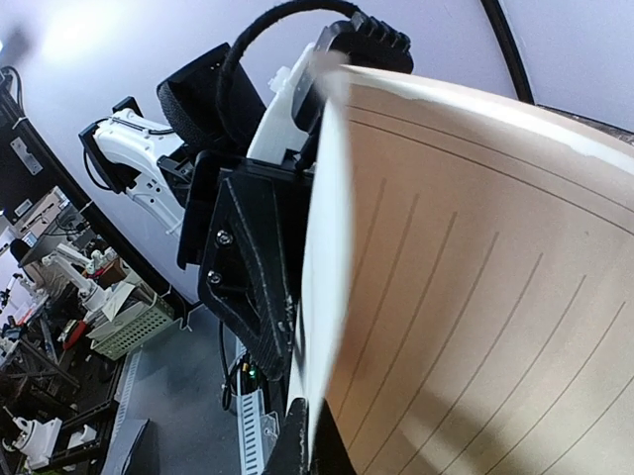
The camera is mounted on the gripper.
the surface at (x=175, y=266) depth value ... 76 centimeters
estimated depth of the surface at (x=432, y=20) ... 59 centimeters
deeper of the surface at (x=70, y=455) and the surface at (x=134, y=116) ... The surface at (x=70, y=455)
